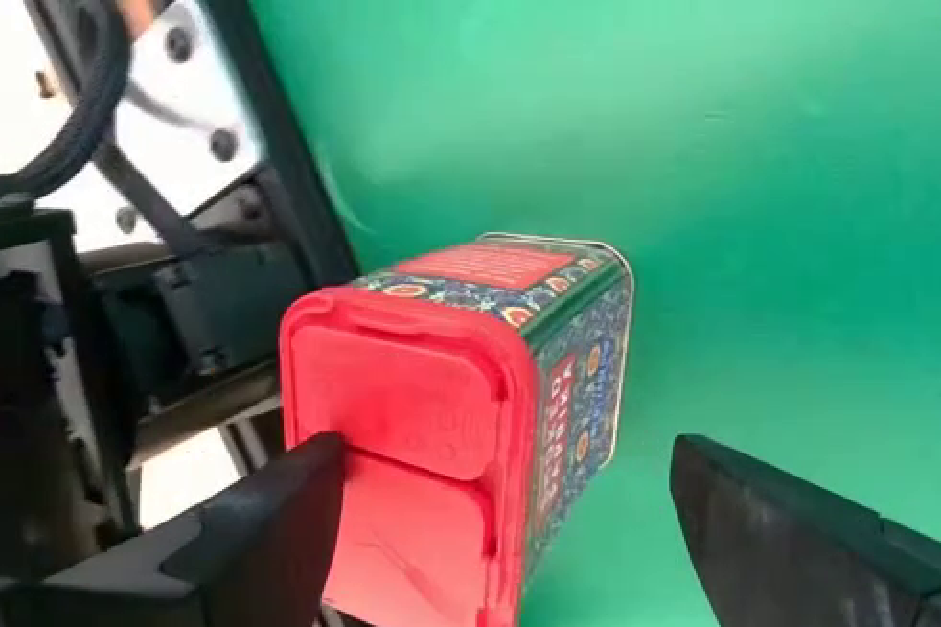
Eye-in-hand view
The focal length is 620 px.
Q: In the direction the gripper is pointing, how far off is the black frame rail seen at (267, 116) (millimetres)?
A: That'd be 97 millimetres.
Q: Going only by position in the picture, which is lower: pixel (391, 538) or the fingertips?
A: Pixel (391, 538) is lower in the picture.
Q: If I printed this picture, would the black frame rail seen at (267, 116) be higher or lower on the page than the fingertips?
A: The black frame rail seen at (267, 116) is higher in the picture.
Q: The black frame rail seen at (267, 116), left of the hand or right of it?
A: The black frame rail seen at (267, 116)? left.
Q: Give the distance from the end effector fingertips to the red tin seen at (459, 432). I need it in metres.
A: Around 0.013 metres to the red tin seen at (459, 432).
